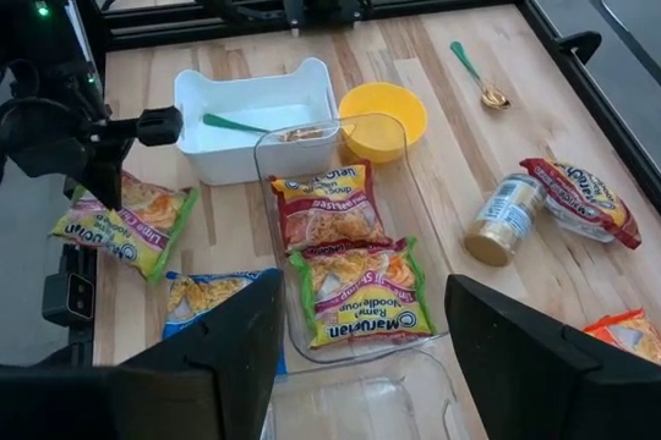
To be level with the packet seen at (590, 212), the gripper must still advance 13 in.
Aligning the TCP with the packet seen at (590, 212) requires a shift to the right.
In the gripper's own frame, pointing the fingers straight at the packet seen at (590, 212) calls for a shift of 11 in right and 4 in down.
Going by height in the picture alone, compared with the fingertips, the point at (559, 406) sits lower.
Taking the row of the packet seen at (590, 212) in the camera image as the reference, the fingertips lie below it.
